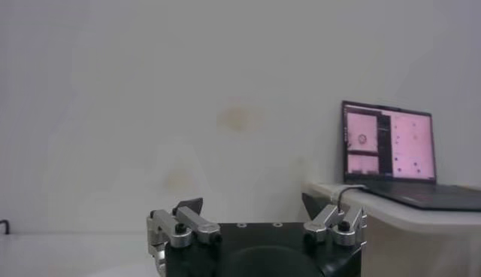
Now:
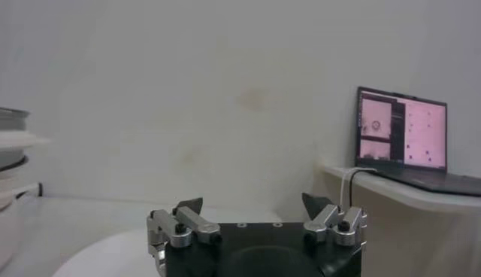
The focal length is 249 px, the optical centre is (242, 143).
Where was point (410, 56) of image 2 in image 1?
[392, 68]
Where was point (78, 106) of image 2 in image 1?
[50, 134]
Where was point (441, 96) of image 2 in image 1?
[426, 106]
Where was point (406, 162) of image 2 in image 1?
[395, 175]
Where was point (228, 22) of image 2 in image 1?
[206, 42]
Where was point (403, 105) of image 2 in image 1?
[389, 117]
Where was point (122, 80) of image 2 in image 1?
[96, 106]
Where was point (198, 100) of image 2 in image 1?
[178, 122]
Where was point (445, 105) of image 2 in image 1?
[429, 115]
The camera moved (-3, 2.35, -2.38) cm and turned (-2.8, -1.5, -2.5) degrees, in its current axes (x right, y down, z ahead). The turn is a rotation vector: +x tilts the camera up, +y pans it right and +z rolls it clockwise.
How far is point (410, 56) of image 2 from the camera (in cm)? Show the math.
Same point in image 1: (392, 68)
Lens distortion: small
With the camera's turn undone = (392, 68) rotated by (2.8, 1.5, 2.5) degrees = (407, 60)
Parallax in y = 60 - 56 = 4 px, too small to triangulate
Depth by eye ≈ 80.7 cm
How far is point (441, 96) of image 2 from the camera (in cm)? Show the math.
Same point in image 1: (426, 106)
Lens distortion: small
With the camera's turn undone = (426, 106) rotated by (2.8, 1.5, 2.5) degrees = (440, 101)
Parallax in y = 101 - 96 = 5 px, too small to triangulate
Depth by eye ≈ 84.3 cm
